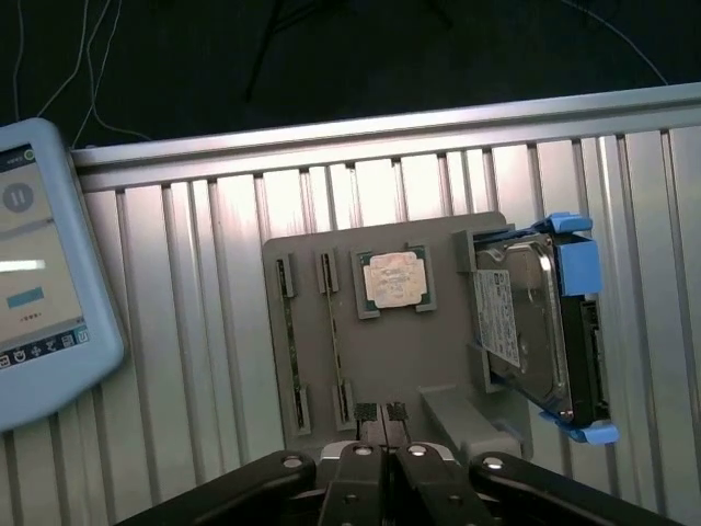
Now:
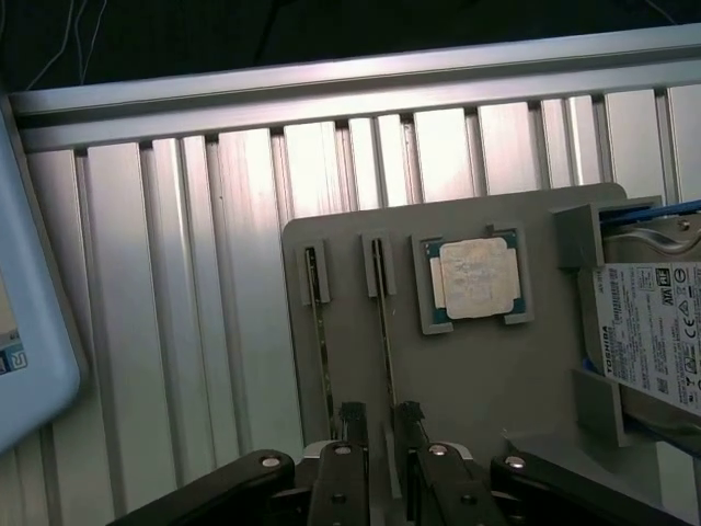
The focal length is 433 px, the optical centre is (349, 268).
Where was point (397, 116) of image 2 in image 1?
[343, 165]
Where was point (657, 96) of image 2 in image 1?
[529, 148]
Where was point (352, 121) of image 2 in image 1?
[311, 168]
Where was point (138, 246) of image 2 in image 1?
[161, 261]
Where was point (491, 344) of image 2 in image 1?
[408, 326]
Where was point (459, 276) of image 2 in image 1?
[383, 278]
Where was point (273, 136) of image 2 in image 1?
[256, 179]
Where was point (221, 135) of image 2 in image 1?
[219, 179]
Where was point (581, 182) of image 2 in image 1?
[475, 210]
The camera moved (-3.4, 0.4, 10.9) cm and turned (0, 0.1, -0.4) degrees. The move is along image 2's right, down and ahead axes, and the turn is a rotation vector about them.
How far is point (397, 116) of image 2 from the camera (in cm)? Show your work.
Match in image 1: (343, 165)
Lens distortion: small
With the camera's turn undone = (343, 165) rotated by (0, -0.1, 0.4) degrees = (343, 165)
Parallax in x = 343 - 397 = -54 px
Pixels from centre = 343 - 349 = -6 px
Depth = (focal length * move right - pixels from centre * move ahead) / parallax = (433 * (-3.4) - (-6) * 10.9) / (-54) = (-1472.2 - (-65.4)) / (-54) = -1406.8 / (-54) = 26.1 cm
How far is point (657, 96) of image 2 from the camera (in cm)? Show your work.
Match in image 1: (529, 148)
Lens distortion: small
With the camera's turn undone = (529, 148) rotated by (0, -0.1, 0.4) degrees = (529, 149)
Parallax in x = 529 - 657 = -128 px
Pixels from centre = 529 - 349 = 180 px
Depth = (focal length * move right - pixels from centre * move ahead) / parallax = (433 * (-3.4) - 180 * 10.9) / (-128) = (-1472.2 - 1962) / (-128) = -3434.2 / (-128) = 26.8 cm
